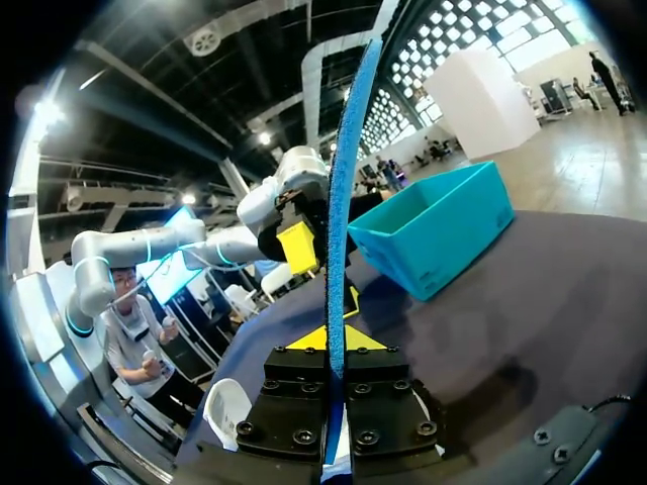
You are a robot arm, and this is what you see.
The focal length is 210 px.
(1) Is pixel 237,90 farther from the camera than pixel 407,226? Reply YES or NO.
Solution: YES
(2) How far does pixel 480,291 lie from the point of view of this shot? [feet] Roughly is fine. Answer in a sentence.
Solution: In this image, the depth of pixel 480,291 is roughly 1 ft.
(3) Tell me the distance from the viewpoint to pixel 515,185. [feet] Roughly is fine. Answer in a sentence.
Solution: Relative to the camera, pixel 515,185 sits at a depth of 7 ft.
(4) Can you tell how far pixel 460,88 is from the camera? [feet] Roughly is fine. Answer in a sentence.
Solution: Pixel 460,88 sits 12 ft from the camera.
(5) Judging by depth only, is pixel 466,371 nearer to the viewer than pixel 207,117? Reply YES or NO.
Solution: YES
